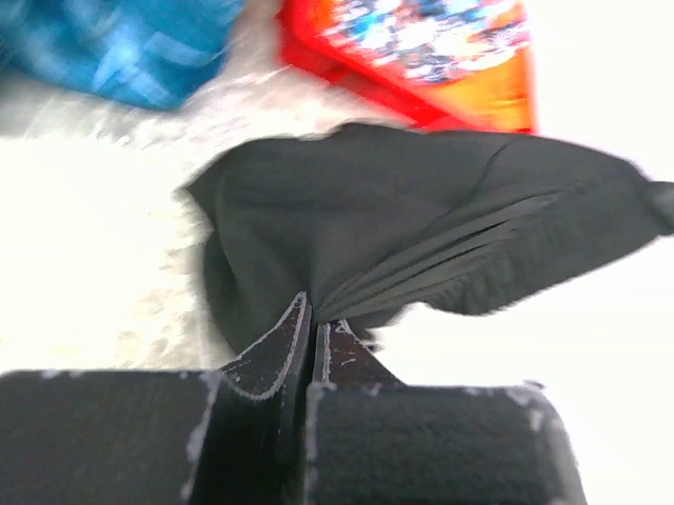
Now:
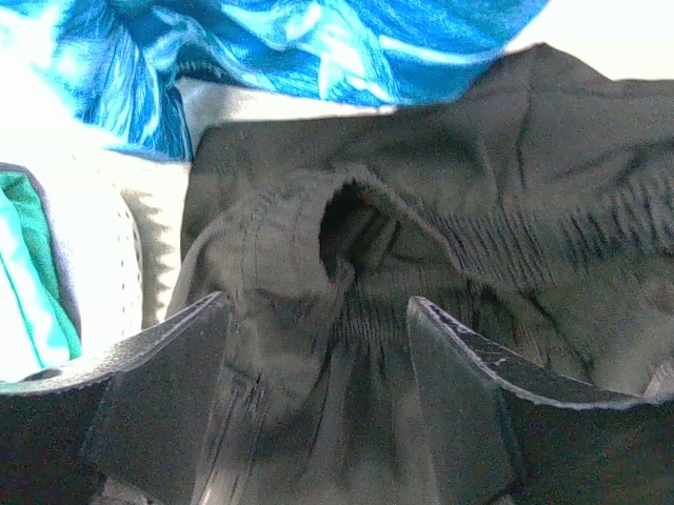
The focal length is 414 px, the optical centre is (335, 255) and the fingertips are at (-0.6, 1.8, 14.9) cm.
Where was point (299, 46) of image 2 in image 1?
[101, 37]
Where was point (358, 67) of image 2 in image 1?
[130, 63]
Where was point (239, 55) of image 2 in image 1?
[52, 32]
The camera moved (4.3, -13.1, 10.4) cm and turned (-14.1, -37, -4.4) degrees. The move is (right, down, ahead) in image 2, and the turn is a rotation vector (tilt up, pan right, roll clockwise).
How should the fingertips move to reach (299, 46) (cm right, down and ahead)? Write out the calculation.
Same point in image 1: (101, 37)
Lens distortion: small
With the camera's turn undone = (101, 37) rotated by (14.1, 37, 4.4) degrees = (399, -85)
Disparity in y = -85 - 46 = -131 px
Pixels from centre = -85 - 255 = -340 px
Depth = (focal length * move down - pixels from centre * move ahead) / disparity = (414 * (-13.1) - (-340) * 10.4) / (-131) = (-5423.4 - (-3536)) / (-131) = -1887.4 / (-131) = 14.4 cm
Right of the camera = (x - centre x) * depth / focal length = (299 - 335) * 14.4 / 414 = -1.3 cm
Down from the camera = (y - centre y) * depth / focal length = (46 - 255) * 14.4 / 414 = -7.3 cm
Offset = (right, down, depth) - fingertips = (-1.3, -7.3, 14.4) - (-0.6, 1.8, 14.9) = (-0.7, -9.1, -0.5) cm
Between the fingers? no
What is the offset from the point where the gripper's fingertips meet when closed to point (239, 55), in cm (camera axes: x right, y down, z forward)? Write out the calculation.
Same point in image 1: (52, 32)
Lens distortion: small
With the camera's turn undone = (52, 32) rotated by (14.1, 37, 4.4) degrees = (357, -75)
Disparity in y = -75 - 55 = -130 px
Pixels from centre = -75 - 255 = -330 px
Depth = (focal length * move down - pixels from centre * move ahead) / disparity = (414 * (-13.1) - (-330) * 10.4) / (-130) = (-5423.4 - (-3432)) / (-130) = -1991.4 / (-130) = 15.3 cm
Right of the camera = (x - centre x) * depth / focal length = (239 - 335) * 15.3 / 414 = -3.5 cm
Down from the camera = (y - centre y) * depth / focal length = (55 - 255) * 15.3 / 414 = -7.4 cm
Offset = (right, down, depth) - fingertips = (-3.5, -7.4, 15.3) - (-0.6, 1.8, 14.9) = (-2.9, -9.2, 0.4) cm
Between the fingers? no
